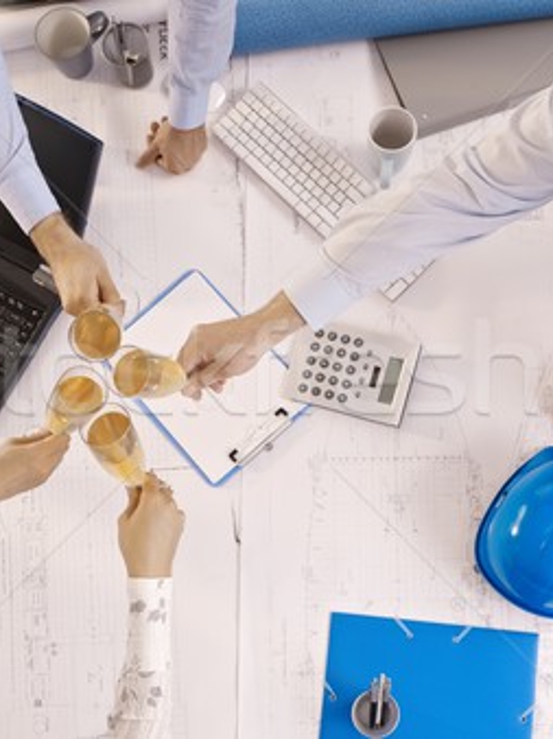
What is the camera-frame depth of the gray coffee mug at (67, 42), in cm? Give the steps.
Opposite edges: (34, 27), (108, 27)
Real size across the view ~ 10.1 cm
Size in the image = 108 - 34 = 74 px
Focal length ~ 980 px
Depth = focal length * real size / size in the image = 980 * 10.1 / 74 = 133.8 cm
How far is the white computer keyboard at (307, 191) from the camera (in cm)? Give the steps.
Opposite edges: (232, 99), (418, 277)
Real size across the view ~ 35.4 cm
Size in the image = sqrt((418 - 232)**2 + (277 - 99)**2) = 257 px
Depth = focal length * real size / size in the image = 980 * 35.4 / 257 = 135.0 cm
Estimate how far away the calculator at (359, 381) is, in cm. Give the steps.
Opposite edges: (288, 355), (412, 384)
Real size across the view ~ 16.6 cm
Size in the image = sqrt((412 - 288)**2 + (384 - 355)**2) = 127 px
Depth = focal length * real size / size in the image = 980 * 16.6 / 127 = 128.1 cm
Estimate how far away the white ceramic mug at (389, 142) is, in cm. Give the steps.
Opposite edges: (389, 106), (389, 186)
Real size across the view ~ 10.6 cm
Size in the image = 186 - 106 = 80 px
Depth = focal length * real size / size in the image = 980 * 10.6 / 80 = 129.8 cm
